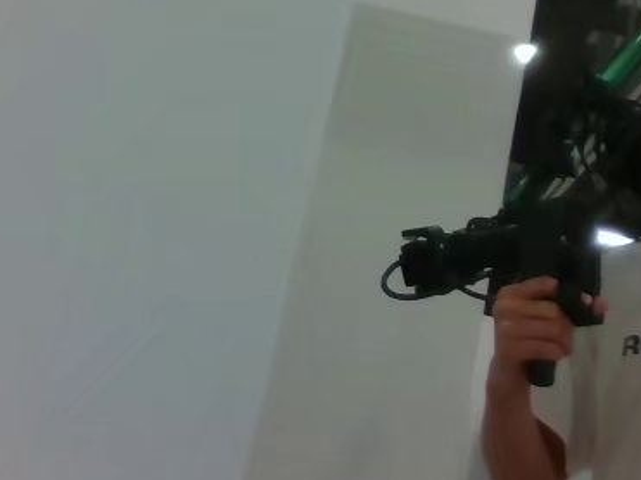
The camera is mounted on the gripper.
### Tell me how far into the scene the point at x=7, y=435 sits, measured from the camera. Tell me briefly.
Approximately 76.4 centimeters.

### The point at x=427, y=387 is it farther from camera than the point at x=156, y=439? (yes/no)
yes

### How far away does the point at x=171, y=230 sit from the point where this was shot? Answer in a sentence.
I'd estimate 83.5 centimeters.

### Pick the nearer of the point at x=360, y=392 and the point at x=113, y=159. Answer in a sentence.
The point at x=113, y=159 is the nearer one.

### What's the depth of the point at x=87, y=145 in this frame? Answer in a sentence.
Its depth is about 83.6 centimeters.

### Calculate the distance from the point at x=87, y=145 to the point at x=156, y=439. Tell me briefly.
23.9 centimeters or so.

